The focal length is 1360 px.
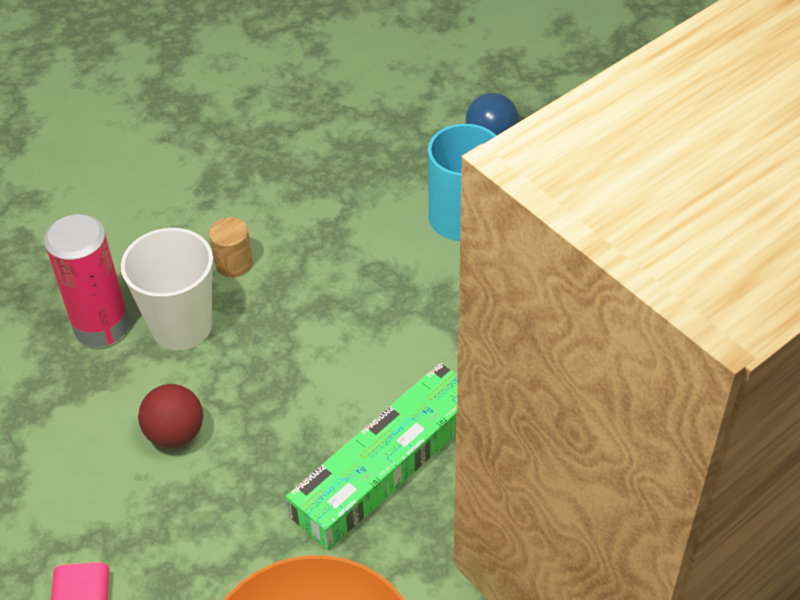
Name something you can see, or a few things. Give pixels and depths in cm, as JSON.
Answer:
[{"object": "ball", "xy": [170, 416], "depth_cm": 116.6}]

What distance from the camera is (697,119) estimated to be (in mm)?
782

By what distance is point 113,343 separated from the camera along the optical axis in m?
1.278

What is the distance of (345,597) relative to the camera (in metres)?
1.094

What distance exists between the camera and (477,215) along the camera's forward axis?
78.7 centimetres

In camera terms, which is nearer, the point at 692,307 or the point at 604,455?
the point at 692,307

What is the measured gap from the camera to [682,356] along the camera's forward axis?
693 mm

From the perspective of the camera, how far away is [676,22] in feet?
5.156

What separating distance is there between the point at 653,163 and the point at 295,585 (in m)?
0.510

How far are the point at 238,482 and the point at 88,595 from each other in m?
0.163

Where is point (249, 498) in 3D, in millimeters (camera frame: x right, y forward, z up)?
(-130, 1171, -171)

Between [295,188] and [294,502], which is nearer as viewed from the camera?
[294,502]

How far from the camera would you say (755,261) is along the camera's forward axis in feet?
2.335

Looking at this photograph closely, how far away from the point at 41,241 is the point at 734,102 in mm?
806

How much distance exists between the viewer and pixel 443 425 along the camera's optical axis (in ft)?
3.858

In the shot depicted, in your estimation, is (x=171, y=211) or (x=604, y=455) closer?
(x=604, y=455)

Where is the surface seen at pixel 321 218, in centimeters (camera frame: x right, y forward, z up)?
(-8.0, 138.2, 8.3)

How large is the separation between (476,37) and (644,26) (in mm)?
195
